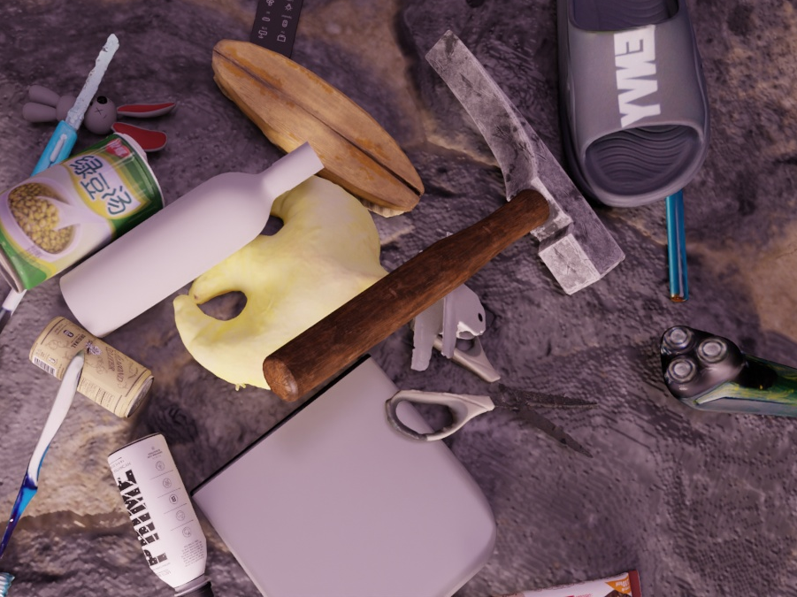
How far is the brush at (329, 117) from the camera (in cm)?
62.2
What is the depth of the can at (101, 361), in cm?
56.9
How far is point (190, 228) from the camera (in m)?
0.54
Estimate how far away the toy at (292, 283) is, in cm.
58.1
